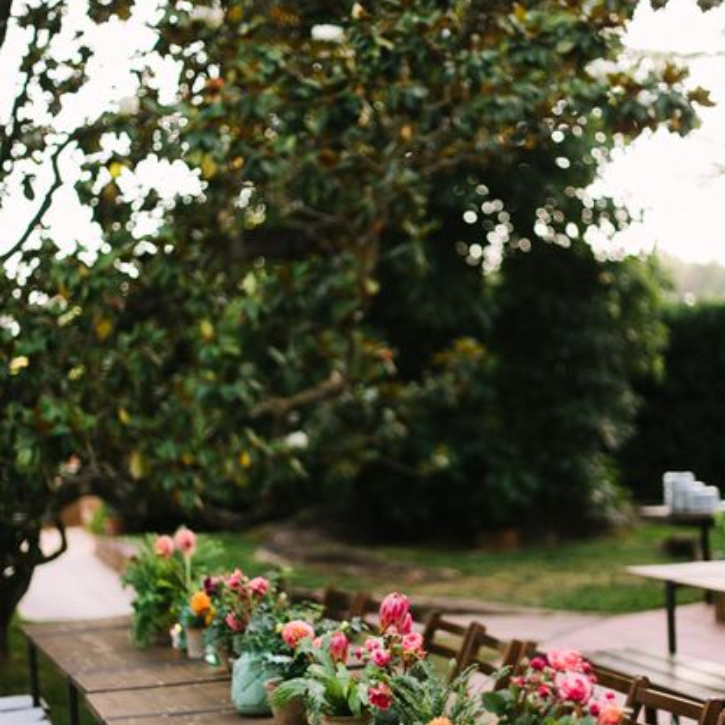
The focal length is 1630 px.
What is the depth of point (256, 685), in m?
4.930
